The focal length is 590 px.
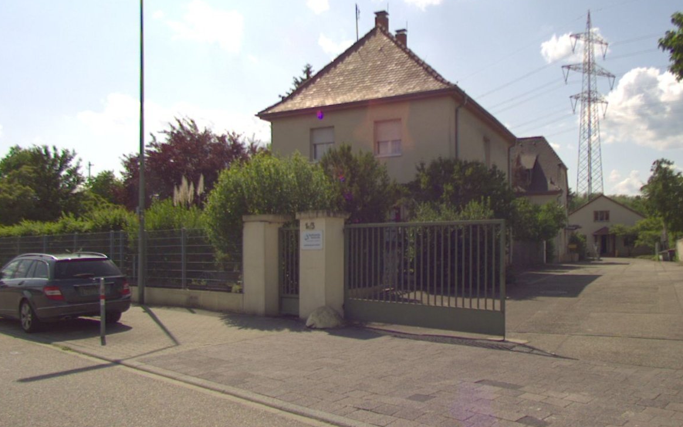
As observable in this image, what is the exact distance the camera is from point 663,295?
15.3 metres

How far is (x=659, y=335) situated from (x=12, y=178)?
48.8 metres

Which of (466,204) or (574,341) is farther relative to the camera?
(466,204)

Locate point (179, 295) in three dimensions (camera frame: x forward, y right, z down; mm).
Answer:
(14515, -3996, 1990)

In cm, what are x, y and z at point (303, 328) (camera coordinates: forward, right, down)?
(1064, -70, 205)

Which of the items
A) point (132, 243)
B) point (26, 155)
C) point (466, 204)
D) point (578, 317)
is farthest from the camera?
point (26, 155)

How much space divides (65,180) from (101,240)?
35254 millimetres

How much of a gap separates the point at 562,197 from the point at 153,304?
155 ft

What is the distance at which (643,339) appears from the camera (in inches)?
360

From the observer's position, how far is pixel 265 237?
12.5 metres

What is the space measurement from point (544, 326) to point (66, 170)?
4750 cm

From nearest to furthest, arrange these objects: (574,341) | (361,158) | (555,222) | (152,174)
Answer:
(574,341) < (361,158) < (152,174) < (555,222)

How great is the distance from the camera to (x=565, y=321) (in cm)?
1158

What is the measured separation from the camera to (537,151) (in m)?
54.8

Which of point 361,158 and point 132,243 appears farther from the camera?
point 132,243

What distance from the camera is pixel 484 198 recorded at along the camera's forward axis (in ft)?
64.3

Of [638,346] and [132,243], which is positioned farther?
[132,243]

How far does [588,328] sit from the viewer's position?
10686mm

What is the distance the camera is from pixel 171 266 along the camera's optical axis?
16221mm

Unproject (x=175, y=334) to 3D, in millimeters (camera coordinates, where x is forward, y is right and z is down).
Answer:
(10438, -2941, 2095)

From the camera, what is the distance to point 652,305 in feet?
43.9

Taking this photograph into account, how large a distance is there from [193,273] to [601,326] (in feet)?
35.8

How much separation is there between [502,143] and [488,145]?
2903 millimetres
